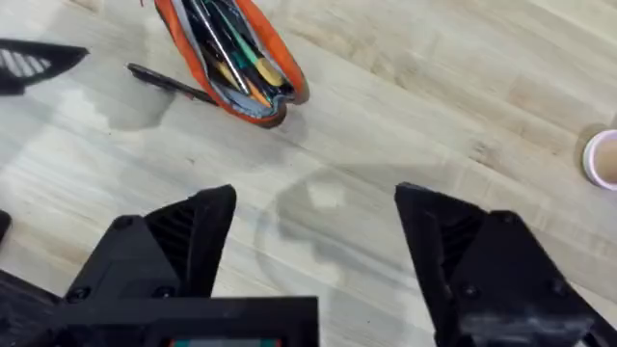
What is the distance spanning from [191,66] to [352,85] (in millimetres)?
204

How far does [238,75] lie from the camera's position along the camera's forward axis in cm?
43.2

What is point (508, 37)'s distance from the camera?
47.6cm

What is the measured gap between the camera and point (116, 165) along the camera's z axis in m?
0.467

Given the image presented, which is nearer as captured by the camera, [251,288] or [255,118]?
[255,118]

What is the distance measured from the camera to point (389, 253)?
1.559 feet

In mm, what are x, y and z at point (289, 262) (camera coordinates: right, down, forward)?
(-31, 126, 473)

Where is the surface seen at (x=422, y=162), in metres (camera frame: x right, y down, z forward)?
(0.148, -0.008, 0.475)

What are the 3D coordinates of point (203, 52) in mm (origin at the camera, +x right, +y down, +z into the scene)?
(-135, -144, 435)

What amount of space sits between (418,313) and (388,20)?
1.306ft

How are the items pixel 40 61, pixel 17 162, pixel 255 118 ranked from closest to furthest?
pixel 40 61 → pixel 255 118 → pixel 17 162

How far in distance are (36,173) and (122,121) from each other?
13.4 centimetres

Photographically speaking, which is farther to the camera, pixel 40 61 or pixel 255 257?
pixel 255 257

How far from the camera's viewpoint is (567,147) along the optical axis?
47.8 centimetres

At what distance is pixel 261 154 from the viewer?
1.545 ft

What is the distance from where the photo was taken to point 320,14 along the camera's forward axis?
0.471m

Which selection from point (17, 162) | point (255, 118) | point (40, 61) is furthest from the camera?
point (17, 162)

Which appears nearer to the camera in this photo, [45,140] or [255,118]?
[255,118]

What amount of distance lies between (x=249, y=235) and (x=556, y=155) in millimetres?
430

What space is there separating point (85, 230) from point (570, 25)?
708 mm

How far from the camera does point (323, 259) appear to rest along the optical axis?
0.474 meters

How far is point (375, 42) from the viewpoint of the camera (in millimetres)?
473

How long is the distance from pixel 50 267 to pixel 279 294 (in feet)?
1.002
